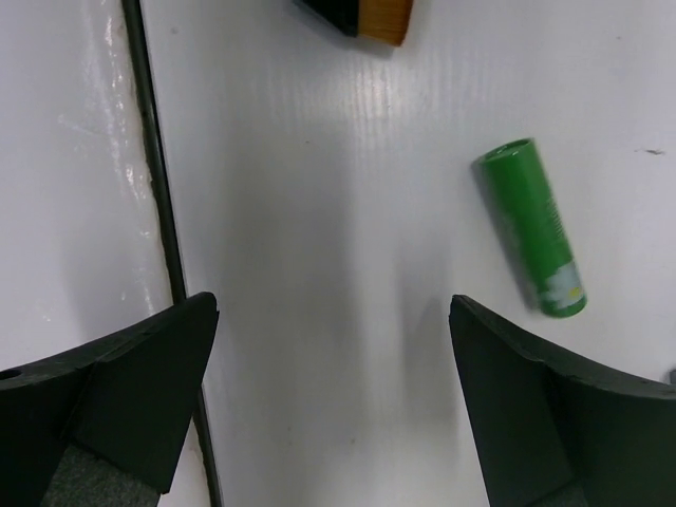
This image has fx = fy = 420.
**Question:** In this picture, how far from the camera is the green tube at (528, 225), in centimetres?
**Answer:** 14.7 centimetres

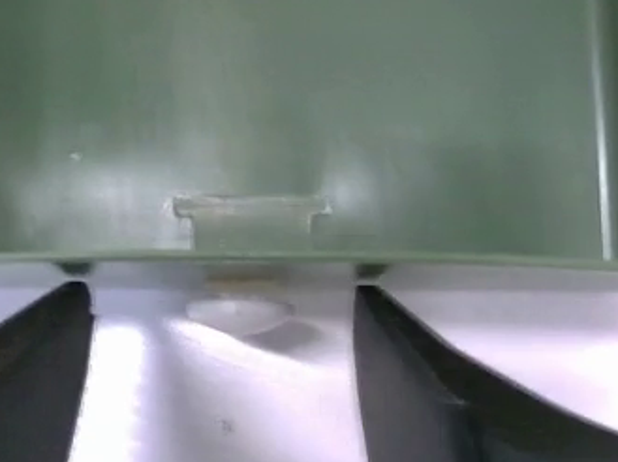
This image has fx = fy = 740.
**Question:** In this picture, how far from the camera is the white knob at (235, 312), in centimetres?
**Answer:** 18.1 centimetres

